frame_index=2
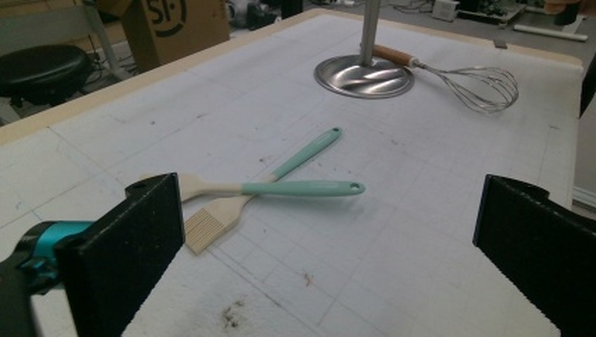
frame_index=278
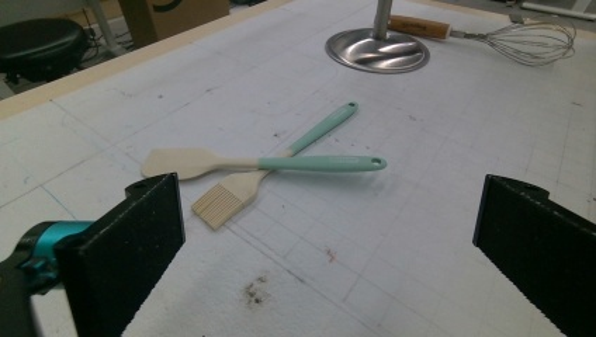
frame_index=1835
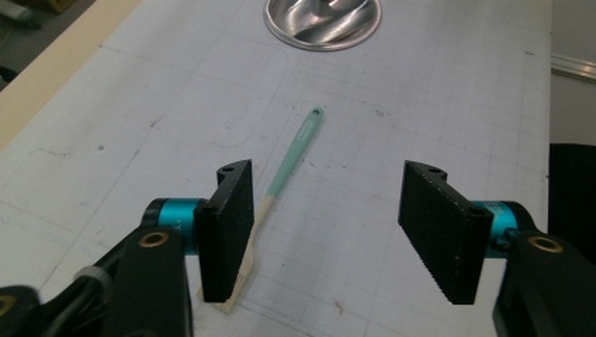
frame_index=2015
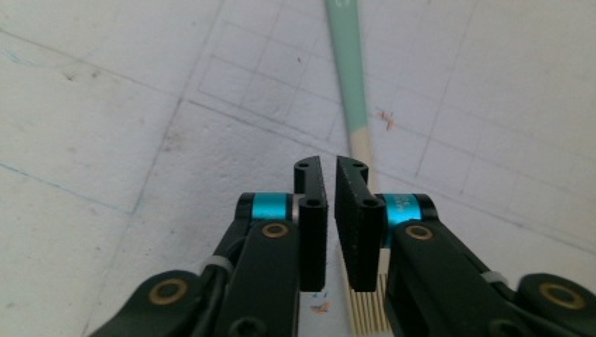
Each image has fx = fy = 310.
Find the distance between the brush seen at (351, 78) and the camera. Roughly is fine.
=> 6 inches.
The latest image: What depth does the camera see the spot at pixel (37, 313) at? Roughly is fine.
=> 6 inches.
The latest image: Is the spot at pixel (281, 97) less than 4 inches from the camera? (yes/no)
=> No.
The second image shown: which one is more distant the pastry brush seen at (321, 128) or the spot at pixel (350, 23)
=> The spot at pixel (350, 23).
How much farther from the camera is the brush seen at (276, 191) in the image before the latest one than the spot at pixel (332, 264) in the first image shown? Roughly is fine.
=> 2 inches.
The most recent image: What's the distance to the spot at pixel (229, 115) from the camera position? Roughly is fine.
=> 6 inches.
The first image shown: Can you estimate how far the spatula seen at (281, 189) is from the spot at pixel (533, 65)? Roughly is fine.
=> 20 inches.
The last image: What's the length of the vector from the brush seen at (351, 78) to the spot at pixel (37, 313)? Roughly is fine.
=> 8 inches.
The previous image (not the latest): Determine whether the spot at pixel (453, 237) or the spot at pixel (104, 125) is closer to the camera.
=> The spot at pixel (453, 237).
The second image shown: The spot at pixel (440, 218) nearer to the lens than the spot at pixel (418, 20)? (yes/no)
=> Yes.
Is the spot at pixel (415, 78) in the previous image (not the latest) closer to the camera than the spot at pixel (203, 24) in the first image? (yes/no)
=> Yes.
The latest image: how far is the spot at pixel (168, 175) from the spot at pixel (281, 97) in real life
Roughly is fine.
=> 3 inches.
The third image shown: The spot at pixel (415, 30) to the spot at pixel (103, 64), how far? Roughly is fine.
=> 15 inches.
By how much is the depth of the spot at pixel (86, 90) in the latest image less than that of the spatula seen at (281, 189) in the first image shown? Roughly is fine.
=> 4 inches.
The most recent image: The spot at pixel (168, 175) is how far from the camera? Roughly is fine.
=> 6 inches.
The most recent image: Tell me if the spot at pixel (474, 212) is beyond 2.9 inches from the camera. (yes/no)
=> Yes.
